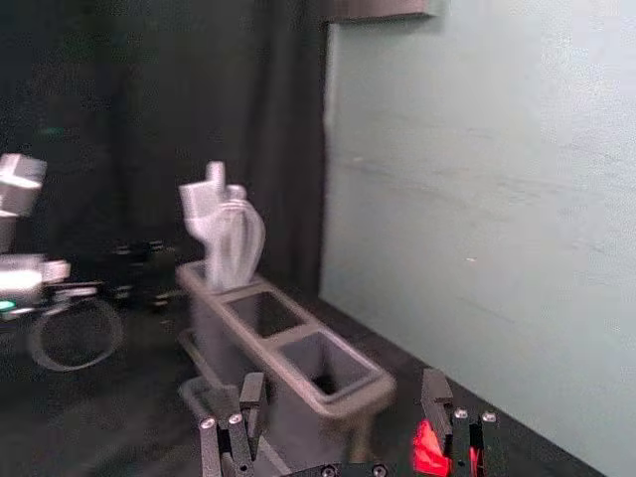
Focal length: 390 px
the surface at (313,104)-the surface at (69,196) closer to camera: the surface at (69,196)
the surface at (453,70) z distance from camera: 28.6in
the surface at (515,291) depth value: 28.6in
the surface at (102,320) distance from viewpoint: 21.9in
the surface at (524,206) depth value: 26.9in
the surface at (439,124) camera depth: 30.3in
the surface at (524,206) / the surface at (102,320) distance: 27.7in
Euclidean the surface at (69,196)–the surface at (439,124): 29.7in
